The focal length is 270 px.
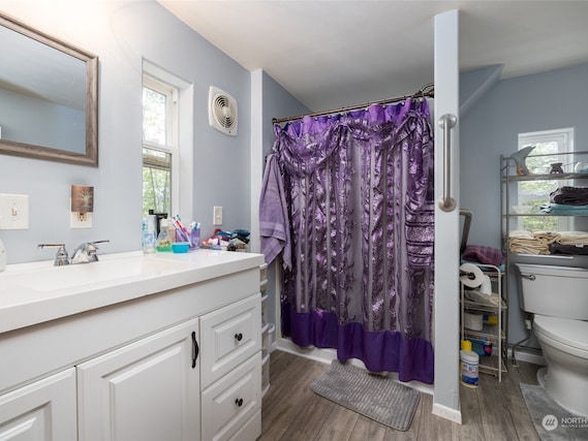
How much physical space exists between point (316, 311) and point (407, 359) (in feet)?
2.29

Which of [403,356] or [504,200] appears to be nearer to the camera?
[403,356]

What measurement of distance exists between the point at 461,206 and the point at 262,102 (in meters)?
1.92

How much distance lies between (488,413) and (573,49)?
2.46 meters

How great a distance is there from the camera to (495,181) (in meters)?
2.27

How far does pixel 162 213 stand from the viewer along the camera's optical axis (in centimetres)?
151

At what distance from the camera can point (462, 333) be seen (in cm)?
194

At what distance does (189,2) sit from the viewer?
1439 millimetres

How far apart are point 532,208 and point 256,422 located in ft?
8.43

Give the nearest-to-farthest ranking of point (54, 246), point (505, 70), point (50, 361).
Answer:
point (50, 361) < point (54, 246) < point (505, 70)

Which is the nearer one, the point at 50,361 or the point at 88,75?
the point at 50,361

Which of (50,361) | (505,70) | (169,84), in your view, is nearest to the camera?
(50,361)

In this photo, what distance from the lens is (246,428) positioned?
4.15ft

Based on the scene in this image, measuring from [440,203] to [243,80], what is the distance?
170cm

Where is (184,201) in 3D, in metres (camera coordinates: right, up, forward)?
(-0.70, 0.12, 1.67)

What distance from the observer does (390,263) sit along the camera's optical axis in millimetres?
1877

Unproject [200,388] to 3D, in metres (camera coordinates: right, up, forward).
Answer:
(-0.36, -0.65, 1.01)

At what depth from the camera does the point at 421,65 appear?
2075mm

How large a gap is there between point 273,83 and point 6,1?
65.5 inches

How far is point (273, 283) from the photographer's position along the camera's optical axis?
7.48ft

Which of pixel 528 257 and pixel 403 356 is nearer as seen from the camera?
pixel 403 356

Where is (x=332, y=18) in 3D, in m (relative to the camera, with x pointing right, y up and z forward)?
(0.22, 1.19, 1.57)

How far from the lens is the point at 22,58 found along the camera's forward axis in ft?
3.15
